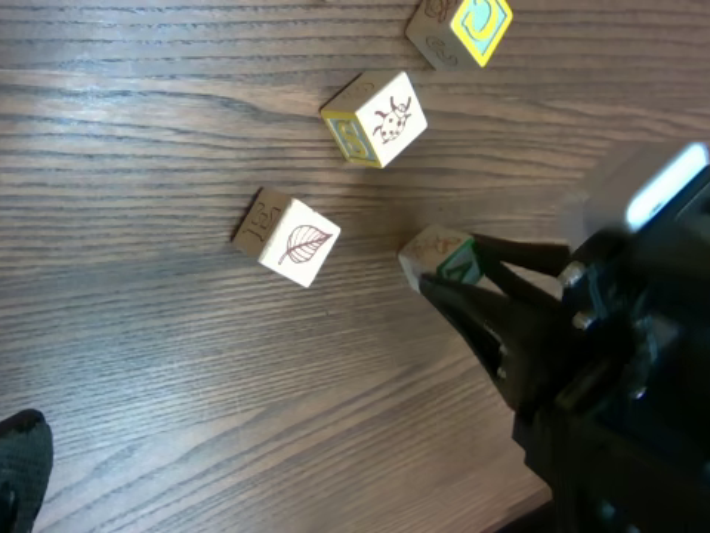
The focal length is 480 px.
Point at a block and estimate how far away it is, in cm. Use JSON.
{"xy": [374, 119], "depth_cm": 20.3}
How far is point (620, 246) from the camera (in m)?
0.14
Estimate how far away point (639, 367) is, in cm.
17.1
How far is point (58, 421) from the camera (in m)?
0.21
